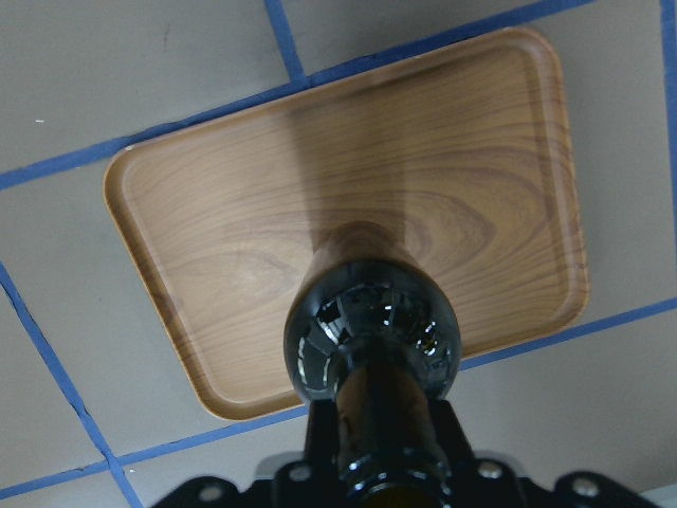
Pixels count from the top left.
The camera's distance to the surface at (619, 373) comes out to 41.0 cm.
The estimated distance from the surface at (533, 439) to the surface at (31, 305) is 42.1 cm.
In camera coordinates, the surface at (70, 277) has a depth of 35.2 cm.
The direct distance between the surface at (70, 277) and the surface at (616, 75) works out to 40.5 cm.
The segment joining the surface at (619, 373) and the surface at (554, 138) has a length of 21.2 cm.
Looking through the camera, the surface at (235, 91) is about 31.7 cm away.
